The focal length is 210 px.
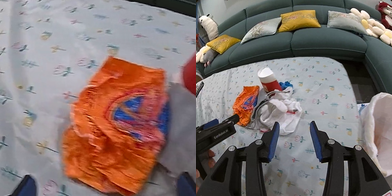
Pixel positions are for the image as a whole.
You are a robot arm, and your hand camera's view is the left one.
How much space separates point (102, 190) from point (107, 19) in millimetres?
243

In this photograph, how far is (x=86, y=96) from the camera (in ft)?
0.652

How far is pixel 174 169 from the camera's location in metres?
0.156

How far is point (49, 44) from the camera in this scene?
10.47 inches

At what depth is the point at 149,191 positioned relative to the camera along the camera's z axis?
0.539 ft

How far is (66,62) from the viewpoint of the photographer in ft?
0.810

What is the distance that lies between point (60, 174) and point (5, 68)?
15.0 cm

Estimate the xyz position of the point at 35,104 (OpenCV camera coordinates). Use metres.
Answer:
(-0.066, 0.006, 0.211)

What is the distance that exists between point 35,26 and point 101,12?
10.4 cm

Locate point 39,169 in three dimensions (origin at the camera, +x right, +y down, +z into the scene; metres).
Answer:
(-0.053, 0.064, 0.173)

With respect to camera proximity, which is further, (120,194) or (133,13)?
(133,13)

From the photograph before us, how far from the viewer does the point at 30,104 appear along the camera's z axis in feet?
0.691

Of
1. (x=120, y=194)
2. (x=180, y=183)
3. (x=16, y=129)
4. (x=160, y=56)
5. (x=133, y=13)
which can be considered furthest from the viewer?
(x=133, y=13)

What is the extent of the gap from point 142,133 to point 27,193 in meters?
0.116

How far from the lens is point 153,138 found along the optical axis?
6.80 inches

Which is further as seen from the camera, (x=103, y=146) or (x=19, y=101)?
(x=19, y=101)

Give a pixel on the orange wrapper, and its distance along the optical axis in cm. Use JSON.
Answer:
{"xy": [118, 129], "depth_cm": 17.1}

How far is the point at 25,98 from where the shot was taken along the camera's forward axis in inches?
8.47
